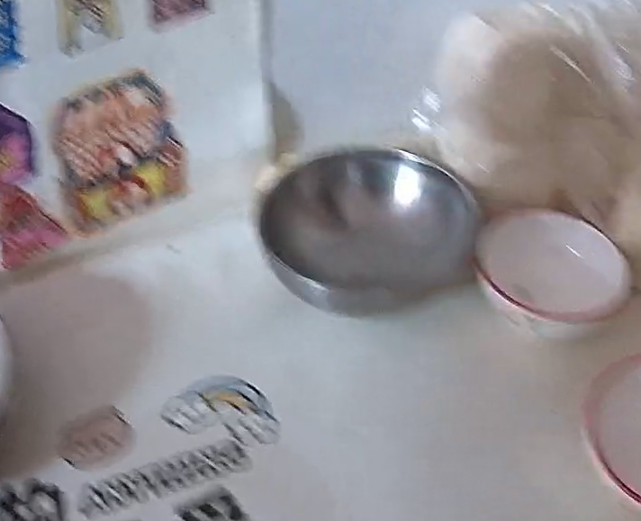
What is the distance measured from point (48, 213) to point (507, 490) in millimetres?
319

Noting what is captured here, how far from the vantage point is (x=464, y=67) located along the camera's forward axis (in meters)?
0.360

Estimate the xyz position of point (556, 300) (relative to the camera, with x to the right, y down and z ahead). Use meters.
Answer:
(0.137, 0.020, 0.371)

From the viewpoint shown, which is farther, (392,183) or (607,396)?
(392,183)

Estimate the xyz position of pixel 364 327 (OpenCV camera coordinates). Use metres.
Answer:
(0.025, 0.038, 0.379)

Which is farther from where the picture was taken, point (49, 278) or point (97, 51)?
point (49, 278)

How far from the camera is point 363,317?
0.385m

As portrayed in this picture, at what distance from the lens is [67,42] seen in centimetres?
34.7

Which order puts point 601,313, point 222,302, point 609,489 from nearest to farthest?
1. point 609,489
2. point 601,313
3. point 222,302

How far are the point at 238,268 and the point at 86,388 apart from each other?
120mm

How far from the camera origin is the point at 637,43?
1.099ft

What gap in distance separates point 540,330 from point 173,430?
0.664 ft

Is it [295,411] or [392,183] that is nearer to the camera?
[295,411]

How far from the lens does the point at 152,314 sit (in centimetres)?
39.4

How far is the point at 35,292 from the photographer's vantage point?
41.3cm

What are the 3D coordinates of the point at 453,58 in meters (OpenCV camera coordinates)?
(0.075, -0.119, 0.369)

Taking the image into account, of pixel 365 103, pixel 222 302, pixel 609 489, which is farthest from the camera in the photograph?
pixel 365 103

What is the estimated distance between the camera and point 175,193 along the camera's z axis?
1.429 feet

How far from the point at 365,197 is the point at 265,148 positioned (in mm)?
84

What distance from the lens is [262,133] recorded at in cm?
43.6

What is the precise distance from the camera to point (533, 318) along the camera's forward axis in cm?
33.5

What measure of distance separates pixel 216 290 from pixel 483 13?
23.0 centimetres

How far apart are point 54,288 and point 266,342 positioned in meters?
0.152
